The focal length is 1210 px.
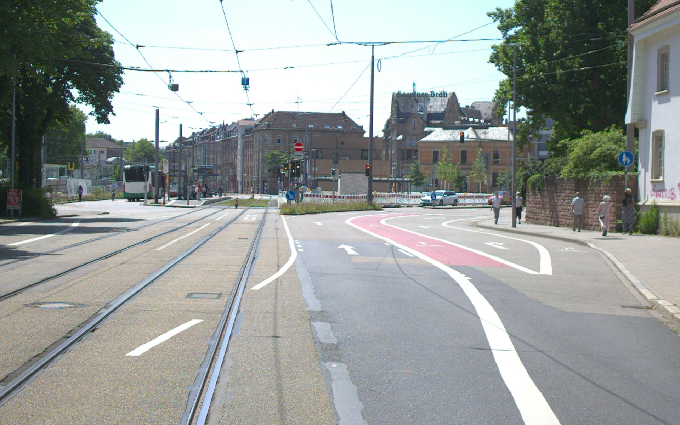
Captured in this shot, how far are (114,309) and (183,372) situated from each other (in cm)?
497

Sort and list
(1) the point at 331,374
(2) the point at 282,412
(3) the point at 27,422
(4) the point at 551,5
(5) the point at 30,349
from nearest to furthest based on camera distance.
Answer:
(3) the point at 27,422 → (2) the point at 282,412 → (1) the point at 331,374 → (5) the point at 30,349 → (4) the point at 551,5

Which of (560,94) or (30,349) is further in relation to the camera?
(560,94)

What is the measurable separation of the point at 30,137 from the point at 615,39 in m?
28.6

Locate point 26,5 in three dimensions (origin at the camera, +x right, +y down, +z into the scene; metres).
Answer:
(-11.66, -7.55, 45.44)

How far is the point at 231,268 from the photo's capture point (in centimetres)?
2176

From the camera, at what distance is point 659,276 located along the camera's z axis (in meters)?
25.5

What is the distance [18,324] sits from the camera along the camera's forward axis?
12452mm

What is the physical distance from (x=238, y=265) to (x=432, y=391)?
13.6m

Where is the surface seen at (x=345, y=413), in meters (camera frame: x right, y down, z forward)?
(0.05, 1.39, 8.29)

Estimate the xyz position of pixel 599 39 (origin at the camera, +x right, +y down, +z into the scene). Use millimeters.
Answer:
(12601, -8064, 58324)

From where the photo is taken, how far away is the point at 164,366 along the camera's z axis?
10.0 metres

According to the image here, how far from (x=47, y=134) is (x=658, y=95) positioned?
95.9ft

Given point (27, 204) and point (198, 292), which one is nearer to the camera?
point (198, 292)

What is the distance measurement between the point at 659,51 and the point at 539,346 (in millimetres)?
36594

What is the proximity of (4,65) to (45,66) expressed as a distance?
5.50ft

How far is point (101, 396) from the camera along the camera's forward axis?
28.1ft

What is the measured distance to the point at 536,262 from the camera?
28.7 meters

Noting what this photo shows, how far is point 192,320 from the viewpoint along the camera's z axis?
13.3m

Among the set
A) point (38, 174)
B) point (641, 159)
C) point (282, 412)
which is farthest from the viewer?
point (38, 174)

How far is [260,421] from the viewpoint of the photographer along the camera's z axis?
313 inches

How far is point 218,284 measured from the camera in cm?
1815

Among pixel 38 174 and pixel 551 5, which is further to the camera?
pixel 551 5
